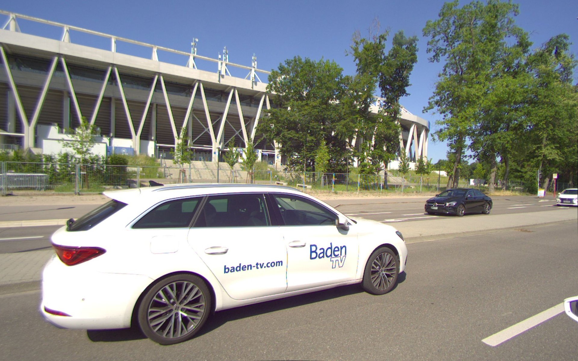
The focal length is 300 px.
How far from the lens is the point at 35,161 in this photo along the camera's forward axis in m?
23.0

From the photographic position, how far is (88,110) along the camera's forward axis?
2570 inches

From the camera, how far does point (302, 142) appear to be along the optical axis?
142 ft

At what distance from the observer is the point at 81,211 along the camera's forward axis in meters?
2.56

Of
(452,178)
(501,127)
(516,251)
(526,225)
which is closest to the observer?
(516,251)

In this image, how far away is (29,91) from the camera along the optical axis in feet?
191

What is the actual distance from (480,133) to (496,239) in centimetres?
4191

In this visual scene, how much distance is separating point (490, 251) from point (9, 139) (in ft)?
245

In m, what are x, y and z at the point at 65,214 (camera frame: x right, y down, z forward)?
(-1.88, 0.25, 2.46)

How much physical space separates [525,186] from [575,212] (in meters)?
39.7

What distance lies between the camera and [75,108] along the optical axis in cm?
6393

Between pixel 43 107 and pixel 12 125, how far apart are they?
8266 mm

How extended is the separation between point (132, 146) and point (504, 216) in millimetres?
61240

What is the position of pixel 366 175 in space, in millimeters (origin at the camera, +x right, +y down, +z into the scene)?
(9390, -825, 37057)

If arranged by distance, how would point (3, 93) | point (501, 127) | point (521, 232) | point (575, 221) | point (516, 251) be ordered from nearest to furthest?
point (516, 251)
point (521, 232)
point (575, 221)
point (501, 127)
point (3, 93)

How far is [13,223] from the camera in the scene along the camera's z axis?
33.4 feet

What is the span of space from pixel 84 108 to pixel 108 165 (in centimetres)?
5127

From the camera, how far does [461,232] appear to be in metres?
8.97

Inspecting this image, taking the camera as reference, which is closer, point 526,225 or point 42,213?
point 42,213

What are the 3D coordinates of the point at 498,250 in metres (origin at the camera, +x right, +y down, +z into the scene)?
(4.63, 1.46, 6.60)

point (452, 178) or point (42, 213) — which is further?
point (452, 178)

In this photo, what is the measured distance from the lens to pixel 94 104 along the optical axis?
211ft

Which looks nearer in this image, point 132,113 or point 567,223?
point 567,223
